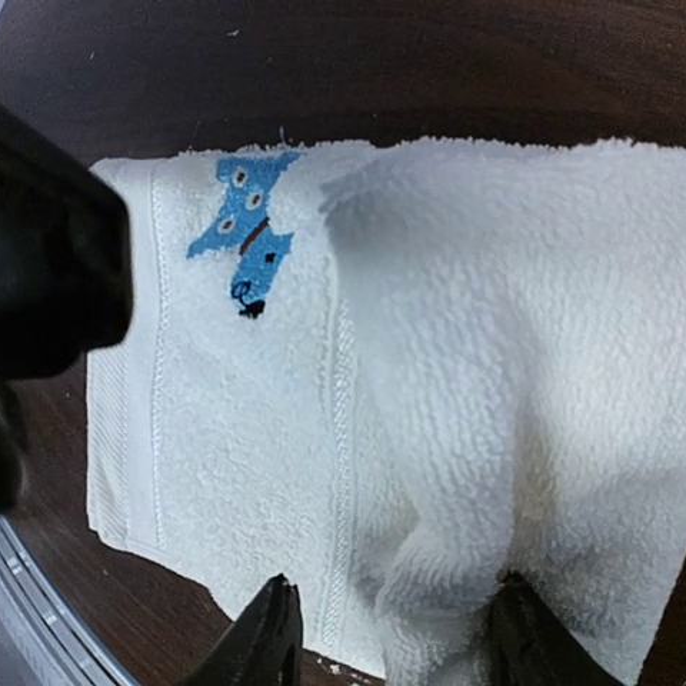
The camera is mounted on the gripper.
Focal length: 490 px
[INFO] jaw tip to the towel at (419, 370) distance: 0.056m
